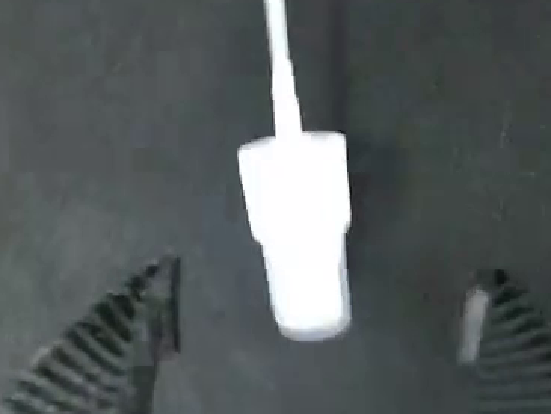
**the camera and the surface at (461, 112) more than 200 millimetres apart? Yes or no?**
No.

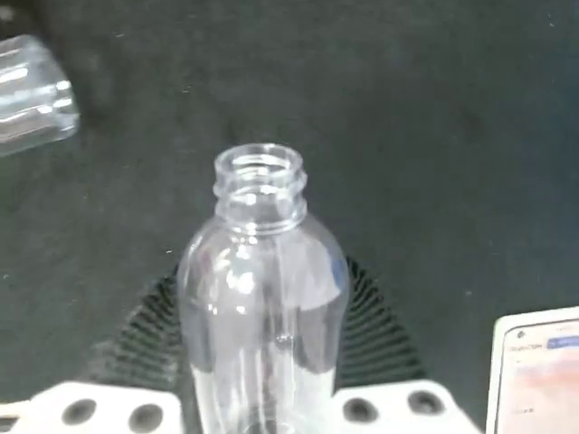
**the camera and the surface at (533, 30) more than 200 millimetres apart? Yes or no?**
Yes.

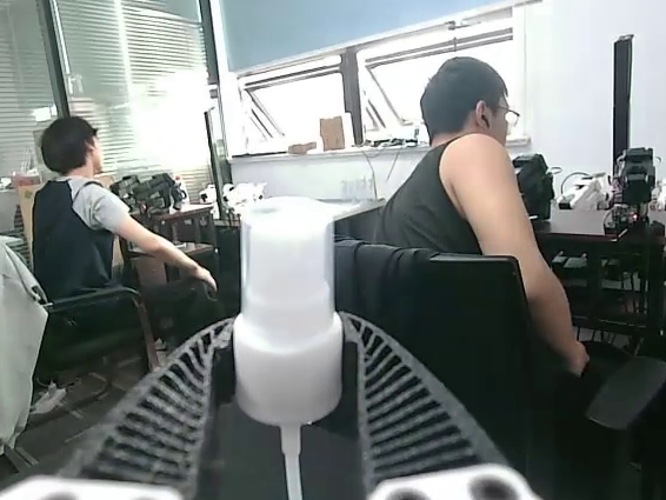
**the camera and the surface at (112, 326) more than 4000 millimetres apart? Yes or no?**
No.

